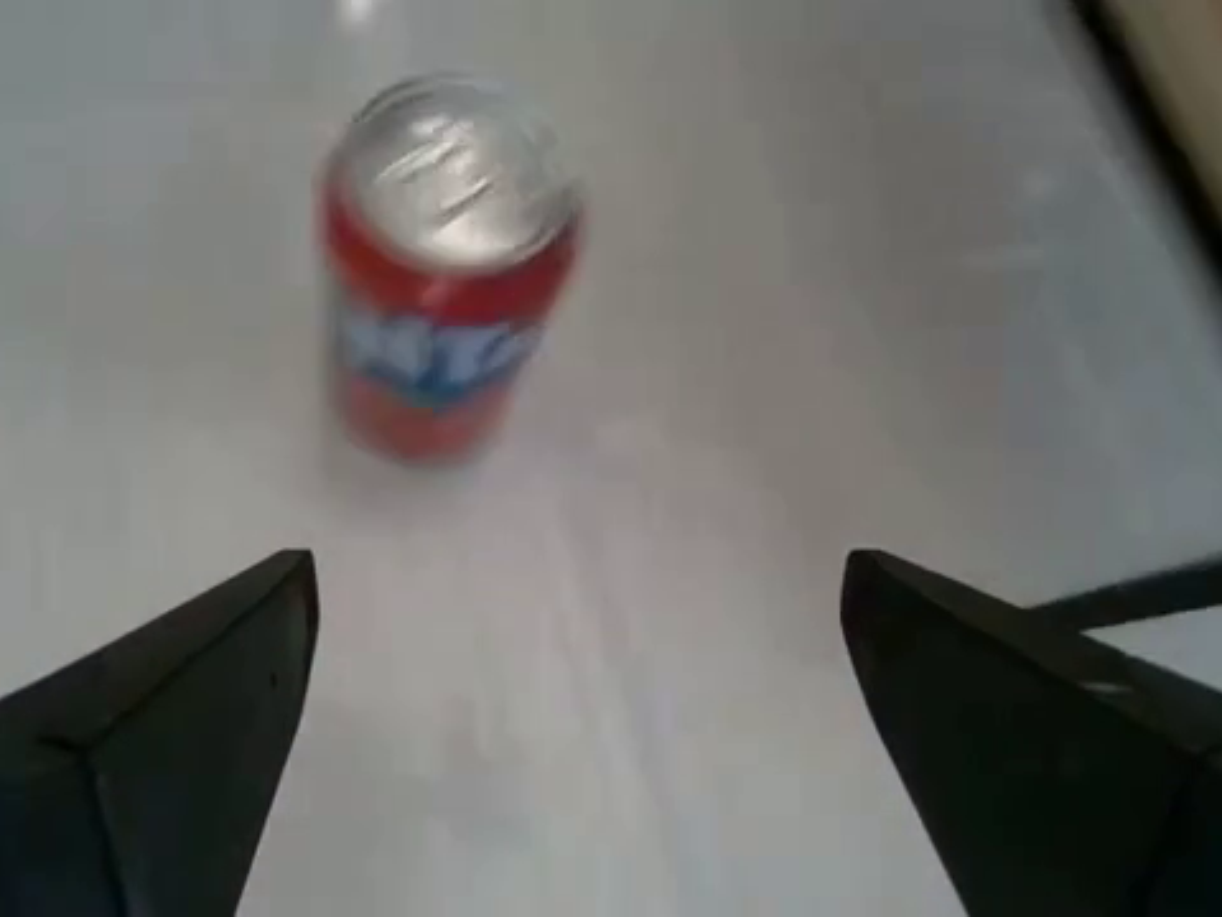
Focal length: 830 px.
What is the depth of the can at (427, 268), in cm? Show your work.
True size ≈ 5.9 cm
Opposite edges: (327, 268), (571, 268)
Apparent size = 571 − 327 = 244 px
Depth = focal length × true size / apparent size = 830 × 5.9 / 244 = 20.1 cm
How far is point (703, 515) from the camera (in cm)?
30.7
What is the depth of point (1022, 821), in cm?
7.8
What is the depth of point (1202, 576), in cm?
34.0
